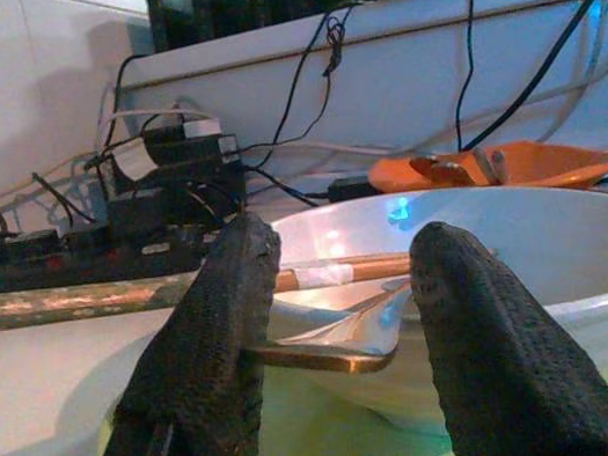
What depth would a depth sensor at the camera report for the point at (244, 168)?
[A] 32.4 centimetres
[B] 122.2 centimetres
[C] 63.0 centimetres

C

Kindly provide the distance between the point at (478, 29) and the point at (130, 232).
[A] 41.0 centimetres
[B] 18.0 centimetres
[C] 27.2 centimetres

A

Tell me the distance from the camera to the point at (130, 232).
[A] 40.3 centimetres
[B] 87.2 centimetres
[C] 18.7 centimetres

A

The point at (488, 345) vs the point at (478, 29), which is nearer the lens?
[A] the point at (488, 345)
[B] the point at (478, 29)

A

